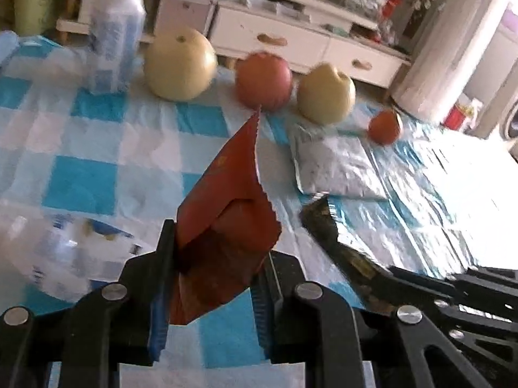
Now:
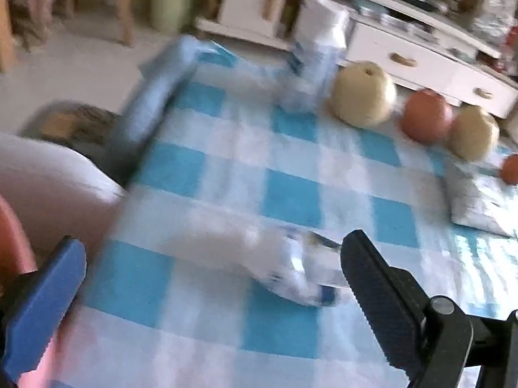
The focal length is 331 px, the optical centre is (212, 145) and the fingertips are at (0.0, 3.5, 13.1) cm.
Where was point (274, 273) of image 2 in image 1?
[37, 269]
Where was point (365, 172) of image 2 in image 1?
[178, 147]
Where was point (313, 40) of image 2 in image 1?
[106, 11]
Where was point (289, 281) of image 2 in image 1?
[55, 276]
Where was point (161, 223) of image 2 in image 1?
out of view
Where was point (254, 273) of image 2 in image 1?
[19, 270]
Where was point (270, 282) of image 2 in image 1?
[35, 279]
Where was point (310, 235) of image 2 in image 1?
[84, 222]
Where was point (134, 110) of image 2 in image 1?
out of view
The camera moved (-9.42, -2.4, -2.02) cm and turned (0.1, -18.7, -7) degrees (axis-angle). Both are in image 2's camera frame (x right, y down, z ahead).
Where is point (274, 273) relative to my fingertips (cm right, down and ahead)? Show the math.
Match in image 1: (37, 269)
Lens distortion: too large to triangulate
Depth ≈ 20.7 cm
Right of the camera ≈ 4.2 cm
Down from the camera ≈ 8.6 cm
Offset = (right, down, depth) − fingertips = (4.2, 8.6, 20.7) − (0.0, 3.5, 13.1) = (4.2, 5.1, 7.6) cm
If I closed now, would that point be between the fingertips? no
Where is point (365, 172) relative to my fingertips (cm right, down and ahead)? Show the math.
Match in image 1: (178, 147)
Lens distortion: too large to triangulate
Depth ≈ 33.0 cm
Right of the camera ≈ 16.6 cm
Down from the camera ≈ 2.9 cm
Offset = (right, down, depth) − fingertips = (16.6, 2.9, 33.0) − (0.0, 3.5, 13.1) = (16.6, -0.6, 19.9) cm
If I closed now, would that point be between the fingertips? no
